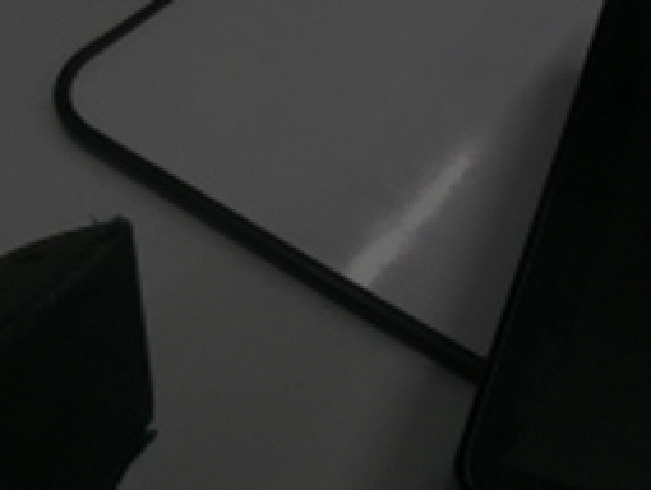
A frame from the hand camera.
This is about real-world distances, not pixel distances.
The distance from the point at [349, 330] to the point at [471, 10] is 9.8 centimetres.
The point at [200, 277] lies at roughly 17.4 centimetres from the camera.
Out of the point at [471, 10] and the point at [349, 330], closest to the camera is the point at [349, 330].
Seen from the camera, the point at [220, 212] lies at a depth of 17.9 centimetres.
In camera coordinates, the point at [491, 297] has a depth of 16.8 centimetres.
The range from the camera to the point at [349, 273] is 17.2 centimetres.
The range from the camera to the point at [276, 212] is 18.1 centimetres.
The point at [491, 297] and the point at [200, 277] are 5.6 centimetres apart.
